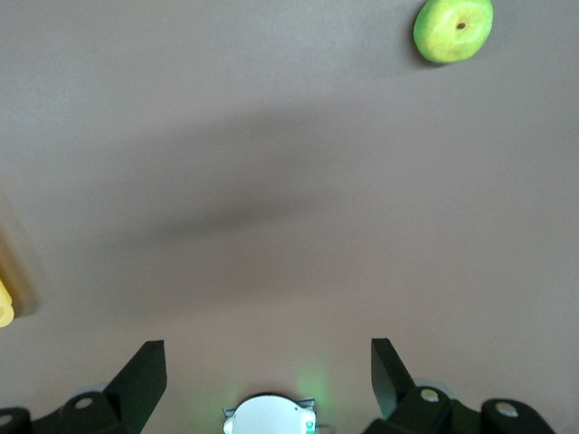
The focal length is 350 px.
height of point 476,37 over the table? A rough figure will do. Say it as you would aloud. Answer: sixty-three millimetres
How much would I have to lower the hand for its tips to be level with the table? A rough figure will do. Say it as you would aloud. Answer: three hundred seventy-one millimetres
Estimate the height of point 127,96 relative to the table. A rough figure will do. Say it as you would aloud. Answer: zero millimetres
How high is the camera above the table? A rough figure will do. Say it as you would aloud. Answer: four hundred ninety-nine millimetres
